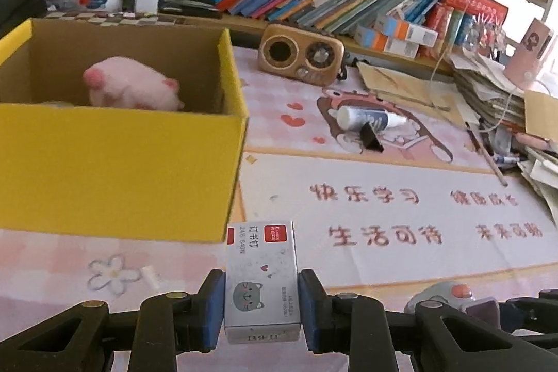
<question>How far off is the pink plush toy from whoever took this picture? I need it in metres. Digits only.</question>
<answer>0.353</answer>
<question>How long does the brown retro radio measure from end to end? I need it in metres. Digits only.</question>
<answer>0.137</answer>
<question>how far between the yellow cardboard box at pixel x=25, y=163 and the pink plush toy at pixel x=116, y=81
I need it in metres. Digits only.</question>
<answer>0.150</answer>
